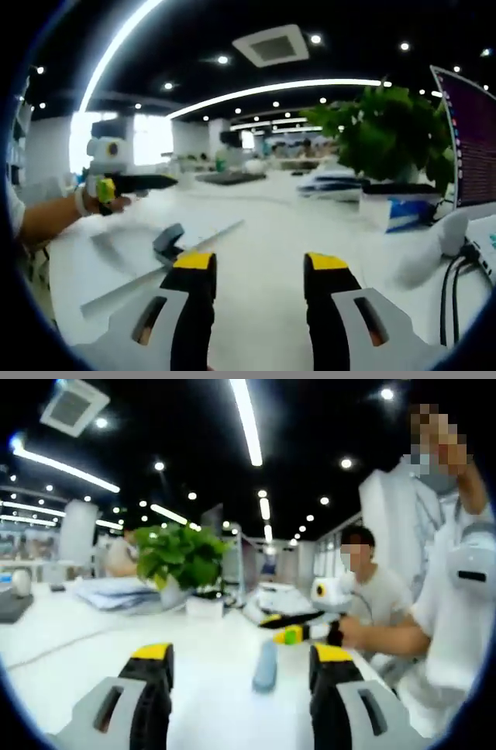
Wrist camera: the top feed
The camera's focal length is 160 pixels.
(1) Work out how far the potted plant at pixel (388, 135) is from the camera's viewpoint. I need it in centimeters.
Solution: The potted plant at pixel (388, 135) is at a depth of 19.3 cm.
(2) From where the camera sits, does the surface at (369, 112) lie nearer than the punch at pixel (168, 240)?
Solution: no
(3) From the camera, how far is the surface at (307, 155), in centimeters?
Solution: From the lens, the surface at (307, 155) is about 344.4 cm away.
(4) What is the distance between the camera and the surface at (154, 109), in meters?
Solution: In this image, the depth of the surface at (154, 109) is roughly 4.040 m.
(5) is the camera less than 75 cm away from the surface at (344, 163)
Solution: yes
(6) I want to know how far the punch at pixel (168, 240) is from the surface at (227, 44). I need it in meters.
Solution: The distance from the punch at pixel (168, 240) to the surface at (227, 44) is 3.039 m.
